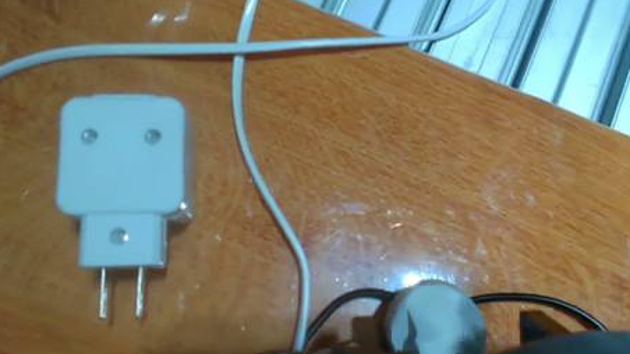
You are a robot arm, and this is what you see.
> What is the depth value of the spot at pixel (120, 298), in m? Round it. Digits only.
0.26
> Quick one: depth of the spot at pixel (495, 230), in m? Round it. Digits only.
0.27
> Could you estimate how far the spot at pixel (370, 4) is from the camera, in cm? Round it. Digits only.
30
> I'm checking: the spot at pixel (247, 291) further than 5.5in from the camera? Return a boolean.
true
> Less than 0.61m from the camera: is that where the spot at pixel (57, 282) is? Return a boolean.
true
